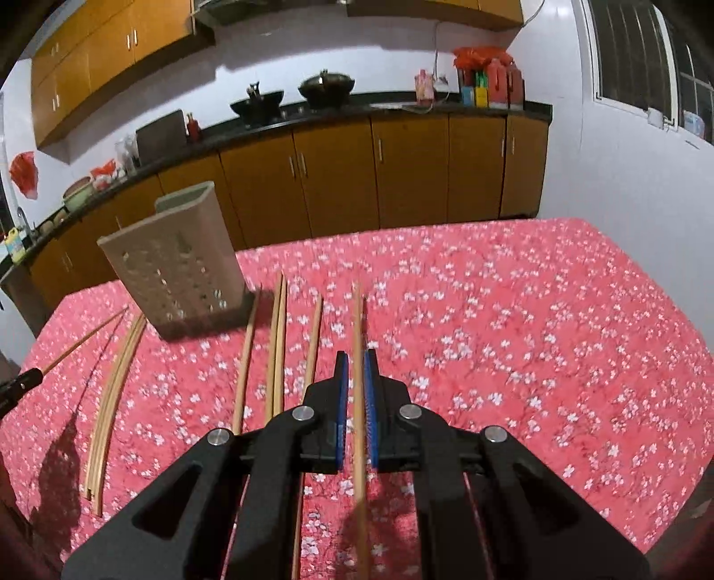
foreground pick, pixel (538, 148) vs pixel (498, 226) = pixel (498, 226)
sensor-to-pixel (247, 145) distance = 111.4 cm
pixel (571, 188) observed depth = 119.8 cm
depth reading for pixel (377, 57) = 132.2 cm
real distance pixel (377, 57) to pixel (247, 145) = 108.0 cm
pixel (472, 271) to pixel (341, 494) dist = 27.5 cm
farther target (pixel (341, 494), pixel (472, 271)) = pixel (472, 271)
